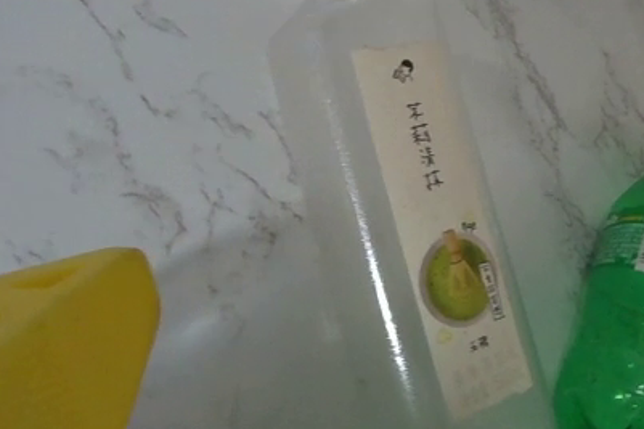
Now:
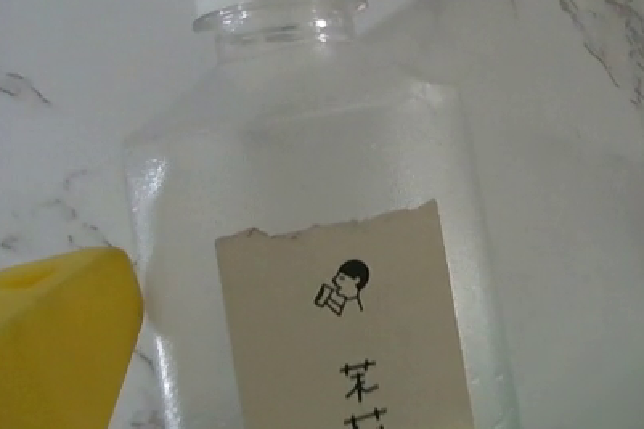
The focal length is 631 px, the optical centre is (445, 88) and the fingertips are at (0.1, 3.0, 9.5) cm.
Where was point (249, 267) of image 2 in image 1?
[366, 61]
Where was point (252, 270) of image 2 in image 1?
[367, 62]
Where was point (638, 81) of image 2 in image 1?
[496, 26]
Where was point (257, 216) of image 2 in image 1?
[364, 41]
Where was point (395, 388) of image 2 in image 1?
[430, 114]
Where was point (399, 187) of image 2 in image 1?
[417, 30]
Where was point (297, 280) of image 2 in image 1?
[385, 67]
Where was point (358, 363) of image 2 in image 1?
[414, 103]
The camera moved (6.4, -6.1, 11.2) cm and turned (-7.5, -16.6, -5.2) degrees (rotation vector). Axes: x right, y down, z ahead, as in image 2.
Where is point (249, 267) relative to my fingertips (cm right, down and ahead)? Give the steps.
Same point in image 1: (366, 61)
Lens distortion: small
Corrected for the turn = (366, 61) rotated by (7.5, 16.6, 5.2) degrees = (557, -22)
Disparity in x = 557 - 249 = 308 px
Pixels from centre = 557 - 445 = 112 px
Depth = (focal length · move right - pixels from centre · move ahead) / disparity = (631 · 6.4 - 112 · 11.2) / 308 = (4038.4 - 1254.4) / 308 = 2784 / 308 = 9.0 cm
Right of the camera = (x - centre x) · depth / focal length = (249 - 445) · 9.0 / 631 = -2.8 cm
Down from the camera = (y - centre y) · depth / focal length = (267 - 88) · 9.0 / 631 = 2.6 cm
From the fingertips = (right, down, depth) - fingertips = (-2.8, 2.6, 9.0) - (0.1, 3.0, 9.5) = (-2.9, -0.4, -0.5) cm
If I closed now, would that point be between the fingertips? maybe
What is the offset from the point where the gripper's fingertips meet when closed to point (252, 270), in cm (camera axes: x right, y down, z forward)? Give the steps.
Same point in image 1: (367, 62)
Lens distortion: small
Corrected for the turn = (367, 62) rotated by (7.5, 16.6, 5.2) degrees = (558, -21)
Disparity in x = 558 - 252 = 306 px
Pixels from centre = 558 - 445 = 113 px
Depth = (focal length · move right - pixels from centre · move ahead) / disparity = (631 · 6.4 - 113 · 11.2) / 306 = (4038.4 - 1265.6) / 306 = 2772.8 / 306 = 9.1 cm
Right of the camera = (x - centre x) · depth / focal length = (252 - 445) · 9.1 / 631 = -2.8 cm
Down from the camera = (y - centre y) · depth / focal length = (270 - 88) · 9.1 / 631 = 2.6 cm
From the fingertips = (right, down, depth) - fingertips = (-2.8, 2.6, 9.1) - (0.1, 3.0, 9.5) = (-2.9, -0.4, -0.4) cm
If I closed now, would that point be between the fingertips? maybe
